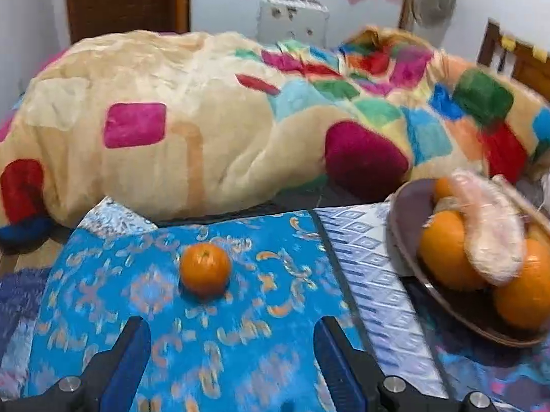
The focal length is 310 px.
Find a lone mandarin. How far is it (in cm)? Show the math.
Position in the image: (205, 268)
Endpoints: (205, 242), (205, 299)
Apparent span = 299 − 242 = 57 px
Physical span ≈ 3.6 cm
Distance from the camera = focal length × physical span ÷ apparent span = 310 × 3.6 ÷ 57 = 19.6 cm
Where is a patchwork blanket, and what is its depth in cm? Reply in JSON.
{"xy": [232, 119], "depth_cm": 41.9}
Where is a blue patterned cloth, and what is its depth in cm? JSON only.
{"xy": [181, 372], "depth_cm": 16.2}
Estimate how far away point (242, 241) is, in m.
0.229
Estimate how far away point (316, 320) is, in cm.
18.6
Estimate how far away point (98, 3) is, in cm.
169.4
